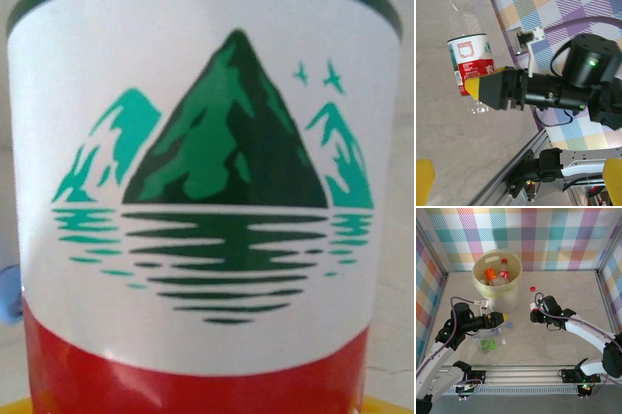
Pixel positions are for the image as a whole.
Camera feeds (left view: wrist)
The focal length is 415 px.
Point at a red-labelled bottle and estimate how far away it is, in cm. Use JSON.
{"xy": [199, 262], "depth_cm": 4.2}
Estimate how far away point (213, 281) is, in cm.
4.2
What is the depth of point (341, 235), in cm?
4.7
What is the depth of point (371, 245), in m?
0.052
